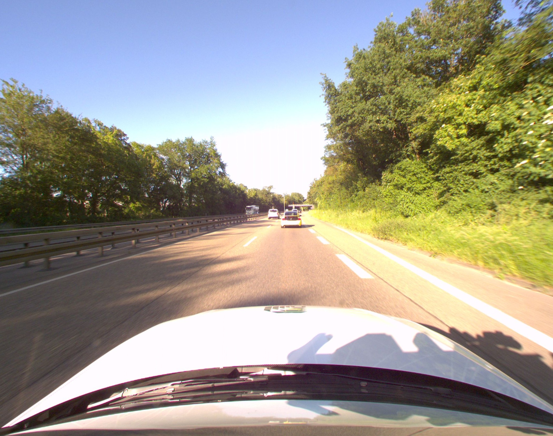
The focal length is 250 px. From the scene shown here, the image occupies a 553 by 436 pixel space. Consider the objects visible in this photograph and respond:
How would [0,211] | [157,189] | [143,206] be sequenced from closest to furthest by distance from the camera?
[0,211] < [143,206] < [157,189]

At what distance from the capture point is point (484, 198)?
11.2 meters

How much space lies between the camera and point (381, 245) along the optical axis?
1058 cm

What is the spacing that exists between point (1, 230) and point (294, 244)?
2175cm

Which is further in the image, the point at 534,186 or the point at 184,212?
the point at 184,212

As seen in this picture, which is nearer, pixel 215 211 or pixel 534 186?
pixel 534 186

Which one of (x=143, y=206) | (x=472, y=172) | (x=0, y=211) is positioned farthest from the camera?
(x=143, y=206)

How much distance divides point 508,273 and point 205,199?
66.7 meters

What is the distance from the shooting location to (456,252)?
23.9 feet

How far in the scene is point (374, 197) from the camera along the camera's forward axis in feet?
88.0

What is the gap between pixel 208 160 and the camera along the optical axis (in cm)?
6255

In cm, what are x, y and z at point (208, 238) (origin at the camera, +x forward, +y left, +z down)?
(1425, 375, 110)

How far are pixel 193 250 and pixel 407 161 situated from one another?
61.2 ft

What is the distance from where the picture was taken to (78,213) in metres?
28.7

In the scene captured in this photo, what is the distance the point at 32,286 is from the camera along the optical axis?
18.1 ft

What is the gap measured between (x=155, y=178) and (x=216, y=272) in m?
45.2

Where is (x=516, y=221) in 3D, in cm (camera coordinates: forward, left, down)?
(944, -905, 14)

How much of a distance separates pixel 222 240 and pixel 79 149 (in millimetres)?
23483

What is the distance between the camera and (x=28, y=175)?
76.0 ft

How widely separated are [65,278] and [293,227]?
16598 millimetres

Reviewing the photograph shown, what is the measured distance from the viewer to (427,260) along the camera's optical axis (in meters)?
7.38

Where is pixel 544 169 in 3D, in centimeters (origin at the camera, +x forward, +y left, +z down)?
(833, -903, -162)

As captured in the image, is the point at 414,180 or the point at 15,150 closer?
the point at 414,180
